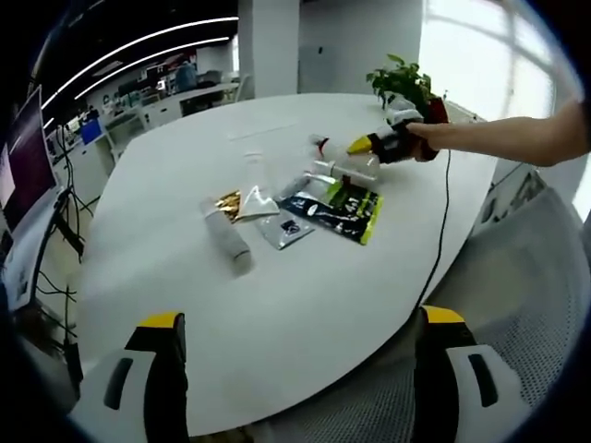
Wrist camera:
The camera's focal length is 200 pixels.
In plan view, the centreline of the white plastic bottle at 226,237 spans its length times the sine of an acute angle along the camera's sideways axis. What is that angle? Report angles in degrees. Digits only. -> 42
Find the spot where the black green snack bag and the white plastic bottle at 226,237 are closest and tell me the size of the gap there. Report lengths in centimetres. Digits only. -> 9.0
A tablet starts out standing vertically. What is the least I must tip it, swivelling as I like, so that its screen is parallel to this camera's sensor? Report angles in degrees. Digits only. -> 46
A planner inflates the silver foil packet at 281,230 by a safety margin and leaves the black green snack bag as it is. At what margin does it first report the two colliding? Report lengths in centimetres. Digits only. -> 1.0
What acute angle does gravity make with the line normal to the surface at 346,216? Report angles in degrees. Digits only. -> 2
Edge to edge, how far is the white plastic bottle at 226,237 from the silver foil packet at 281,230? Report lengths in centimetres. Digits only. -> 3.4
